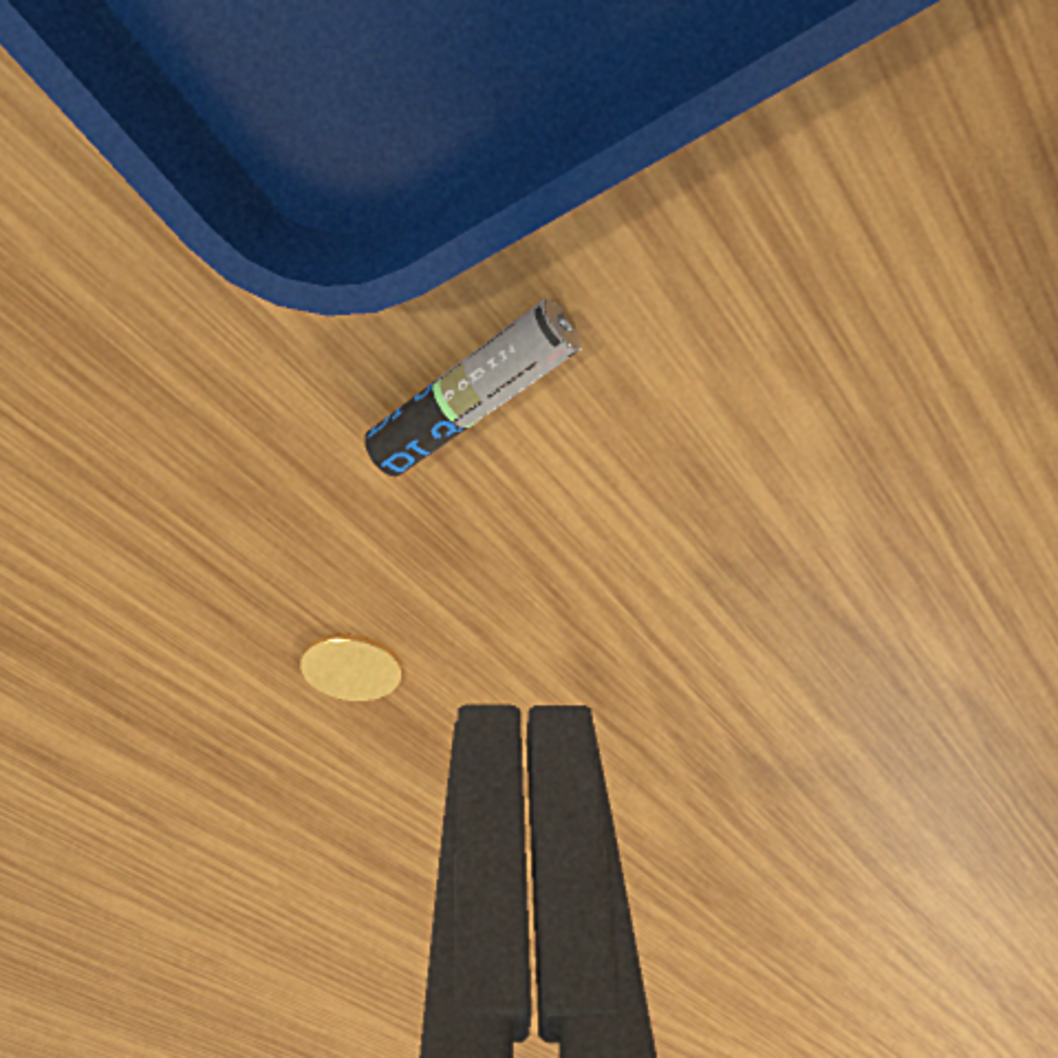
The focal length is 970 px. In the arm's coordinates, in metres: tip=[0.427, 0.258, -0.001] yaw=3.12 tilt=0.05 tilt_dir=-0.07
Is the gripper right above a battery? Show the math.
Battery: pixel (474, 386)
Where the gripper would land: (528, 379)
Gap right in the picture ≈ -0.009 m
Gap up in the picture ≈ 0.006 m
Picture right, in the arm's axes = (cos(yaw), sin(yaw)) = (cos(3.12), sin(3.12)) = (-1.000, 0.022)
Picture up, in the arm's axes = (-sin(yaw), cos(yaw)) = (-0.022, -1.000)
Move = gap right · picture right + gap up · picture up = -0.009 · (-1.000, 0.022) + 0.006 · (-0.022, -1.000) = (0.009, -0.006) m
Goal = tip + move = (0.427, 0.258) + (0.009, -0.006) = (0.436, 0.252) m
Length of the move = √(0.009² + (-0.006)²) = 0.011 m
Lined up (within 0.02 m)? 0.011 < 0.02, so yes
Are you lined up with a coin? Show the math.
Coin: pixel (351, 666)
Where the gripper would land: (528, 379)
Gap right in the picture ≈ -0.040 m
Gap up in the picture ≈ -0.086 m
Picture right, in the arm's axes = (cos(yaw), sin(yaw)) = (cos(3.12), sin(3.12)) = (-1.000, 0.022)
Picture up, in the arm's axes = (-sin(yaw), cos(yaw)) = (-0.022, -1.000)
Move = gap right · picture right + gap up · picture up = -0.040 · (-1.000, 0.022) + (-0.086) · (-0.022, -1.000) = (0.042, 0.085) m
Goal = tip + move = (0.427, 0.258) + (0.042, 0.085) = (0.469, 0.343) m
Length of the move = √(0.042² + 0.085²) = 0.095 m
Lined up (within 0.02 m)? 0.095 ≥ 0.02, so no
